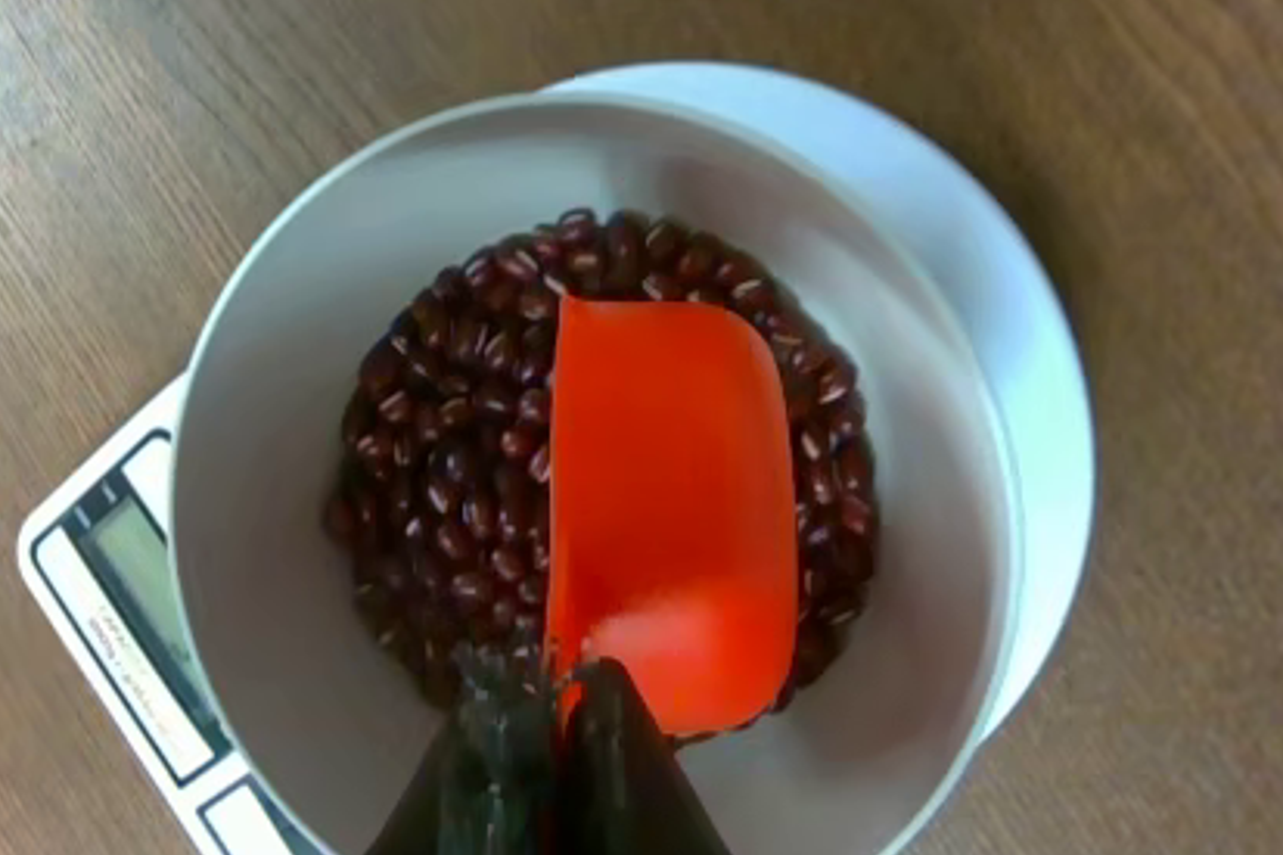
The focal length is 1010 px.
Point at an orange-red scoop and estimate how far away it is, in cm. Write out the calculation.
Position in the image: (675, 477)
Edge pixels: (555, 514), (795, 519)
Apparent size = √((795 - 555)² + (519 - 514)²) = 240 px
True size ≈ 2.7 cm
Distance = focal length × true size / apparent size = 1010 × 2.7 / 240 = 11.4 cm
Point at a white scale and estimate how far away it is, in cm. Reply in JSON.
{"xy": [94, 530], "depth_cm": 23.3}
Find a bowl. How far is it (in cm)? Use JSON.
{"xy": [818, 785], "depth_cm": 15.1}
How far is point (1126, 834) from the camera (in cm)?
20.4
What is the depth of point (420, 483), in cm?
17.9
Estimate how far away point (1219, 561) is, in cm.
19.8
